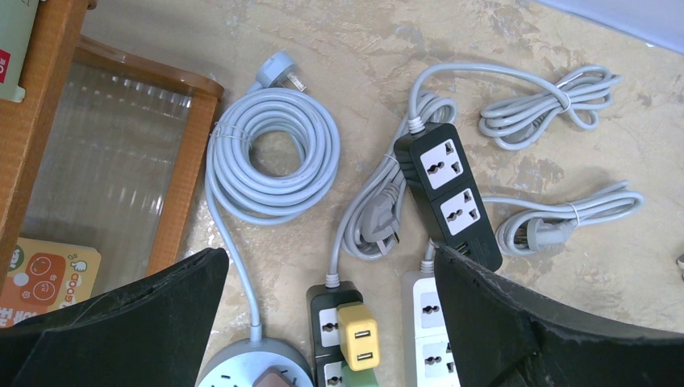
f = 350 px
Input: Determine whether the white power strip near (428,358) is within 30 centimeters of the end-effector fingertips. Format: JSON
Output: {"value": true}
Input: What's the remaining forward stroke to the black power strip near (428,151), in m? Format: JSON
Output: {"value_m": 0.145}
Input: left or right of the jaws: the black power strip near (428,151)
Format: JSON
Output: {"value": "right"}
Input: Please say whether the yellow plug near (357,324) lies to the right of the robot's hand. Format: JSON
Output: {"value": true}
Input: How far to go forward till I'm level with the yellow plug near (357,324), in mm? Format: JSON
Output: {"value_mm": 26}
